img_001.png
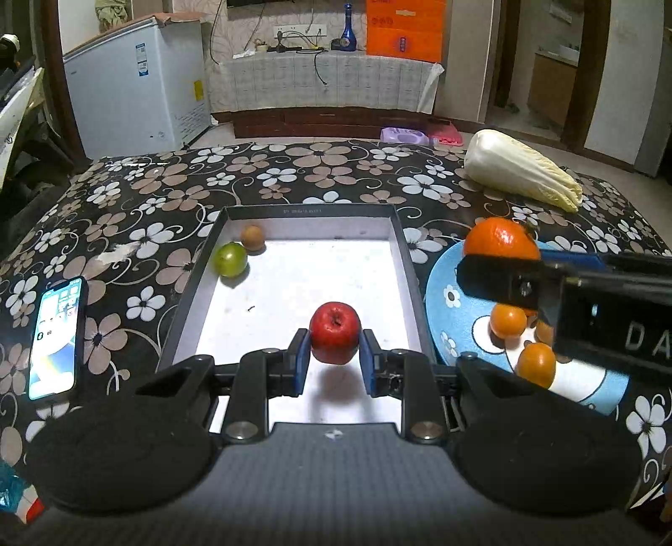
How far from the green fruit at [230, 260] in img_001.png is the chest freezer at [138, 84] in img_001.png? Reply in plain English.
They're about 1741 millimeters apart.
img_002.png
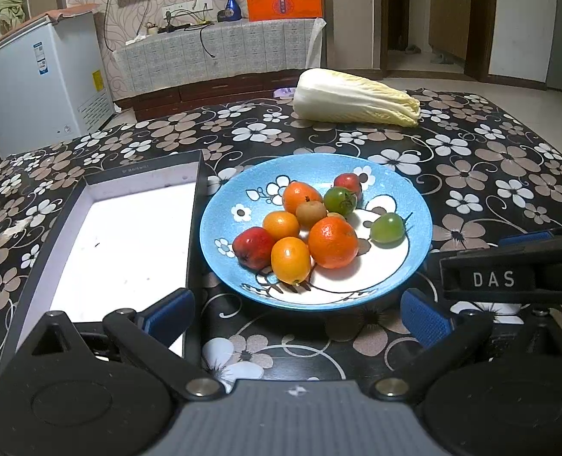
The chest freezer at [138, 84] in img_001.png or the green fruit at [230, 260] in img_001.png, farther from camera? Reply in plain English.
That would be the chest freezer.
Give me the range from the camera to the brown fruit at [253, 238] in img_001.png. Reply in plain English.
The depth is 302 millimeters.
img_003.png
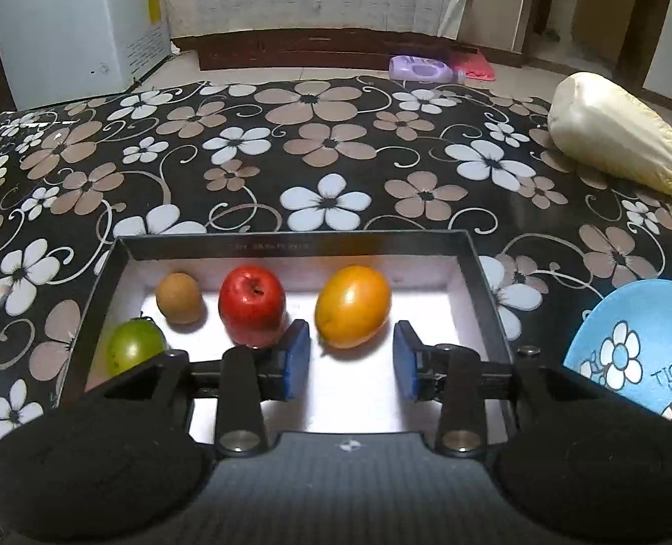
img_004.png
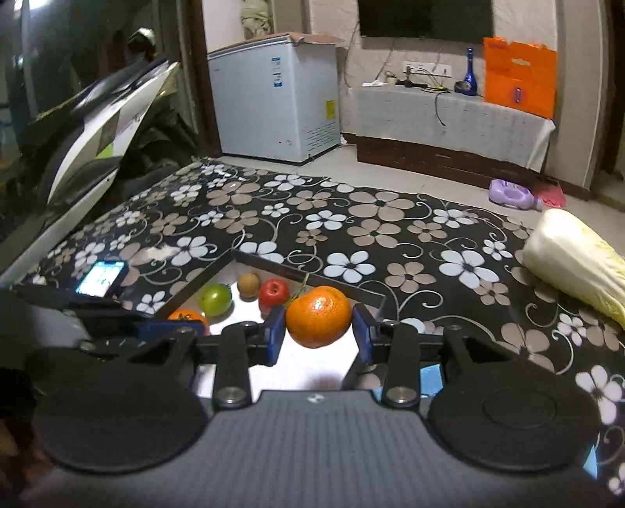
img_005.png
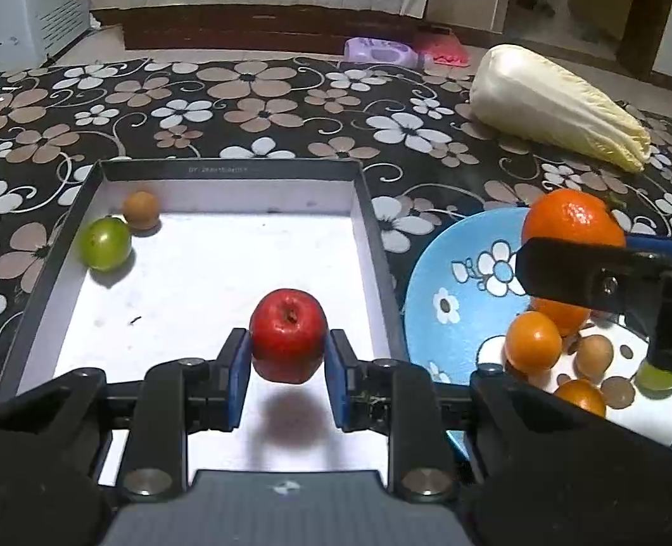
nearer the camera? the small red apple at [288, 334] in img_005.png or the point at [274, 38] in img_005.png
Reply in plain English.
The closer one is the small red apple at [288, 334] in img_005.png.
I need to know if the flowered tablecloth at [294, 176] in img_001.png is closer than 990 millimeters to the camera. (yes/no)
Yes.
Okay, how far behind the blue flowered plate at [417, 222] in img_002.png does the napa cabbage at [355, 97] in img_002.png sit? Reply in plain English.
Estimated 179 millimeters.
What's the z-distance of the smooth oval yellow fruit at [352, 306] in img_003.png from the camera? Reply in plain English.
Close to 154 millimeters.
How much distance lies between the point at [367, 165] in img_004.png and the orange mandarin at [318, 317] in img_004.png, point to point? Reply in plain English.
They're about 1835 millimeters apart.
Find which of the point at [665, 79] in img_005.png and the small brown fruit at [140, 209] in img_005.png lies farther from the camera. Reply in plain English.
That would be the point at [665, 79] in img_005.png.
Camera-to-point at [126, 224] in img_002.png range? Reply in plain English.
Approximately 345 millimeters.
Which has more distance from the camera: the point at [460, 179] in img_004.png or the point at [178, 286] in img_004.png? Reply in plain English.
The point at [460, 179] in img_004.png is more distant.
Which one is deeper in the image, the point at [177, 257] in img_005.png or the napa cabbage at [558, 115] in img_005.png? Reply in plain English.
I think the napa cabbage at [558, 115] in img_005.png.
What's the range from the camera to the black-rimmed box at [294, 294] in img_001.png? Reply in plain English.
I'd say 272 millimeters.
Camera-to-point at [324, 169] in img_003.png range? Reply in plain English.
Estimated at 269 millimeters.
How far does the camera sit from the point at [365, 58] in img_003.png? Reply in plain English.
It's roughly 1441 millimeters from the lens.
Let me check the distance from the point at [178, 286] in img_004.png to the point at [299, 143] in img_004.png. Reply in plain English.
Estimated: 1633 millimeters.
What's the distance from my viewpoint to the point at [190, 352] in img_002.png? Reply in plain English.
It's about 193 millimeters away.
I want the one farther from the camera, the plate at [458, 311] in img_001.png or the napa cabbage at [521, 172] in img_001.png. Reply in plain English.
I think the napa cabbage.
